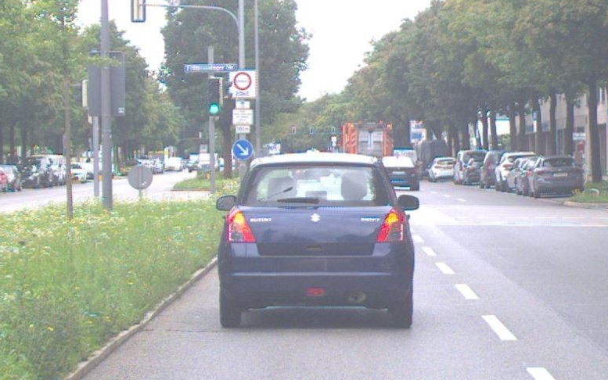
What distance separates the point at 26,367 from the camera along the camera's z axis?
14.7m

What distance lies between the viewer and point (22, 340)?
1647 cm

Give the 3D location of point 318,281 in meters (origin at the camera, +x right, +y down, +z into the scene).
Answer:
(0.12, 0.75, 21.94)

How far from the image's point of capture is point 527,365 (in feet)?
63.2

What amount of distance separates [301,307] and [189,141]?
5559 centimetres

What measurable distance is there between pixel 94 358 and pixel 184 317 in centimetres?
876

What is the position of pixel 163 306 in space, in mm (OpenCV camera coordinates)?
(-1239, 1023, 23609)

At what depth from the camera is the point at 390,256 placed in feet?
71.9

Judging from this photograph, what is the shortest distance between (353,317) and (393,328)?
177cm

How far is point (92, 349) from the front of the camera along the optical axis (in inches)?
625

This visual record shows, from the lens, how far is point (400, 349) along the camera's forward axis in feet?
68.9

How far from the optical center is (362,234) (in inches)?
862

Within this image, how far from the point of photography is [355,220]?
22.0 meters

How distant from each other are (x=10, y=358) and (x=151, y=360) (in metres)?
5.15

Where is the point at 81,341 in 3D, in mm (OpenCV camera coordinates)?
(-1325, 894, 15988)

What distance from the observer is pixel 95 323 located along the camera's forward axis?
16.1 metres
